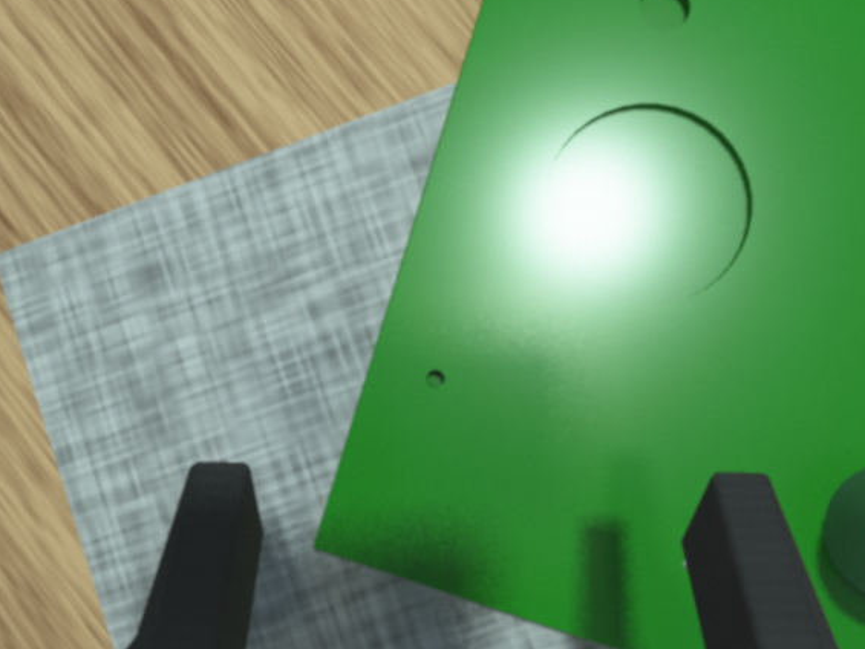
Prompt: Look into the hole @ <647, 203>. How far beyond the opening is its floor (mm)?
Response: About 4 mm.

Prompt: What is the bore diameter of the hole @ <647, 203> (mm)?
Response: About 50 mm.

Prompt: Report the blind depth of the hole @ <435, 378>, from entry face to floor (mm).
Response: About 7 mm.

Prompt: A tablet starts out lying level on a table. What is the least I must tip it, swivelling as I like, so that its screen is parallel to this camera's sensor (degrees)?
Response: About 5 deg.

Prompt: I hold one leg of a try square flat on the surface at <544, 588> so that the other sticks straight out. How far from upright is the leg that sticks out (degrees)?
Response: About 0 deg.

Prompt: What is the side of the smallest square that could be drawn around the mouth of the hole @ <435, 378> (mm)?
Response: About 5 mm.

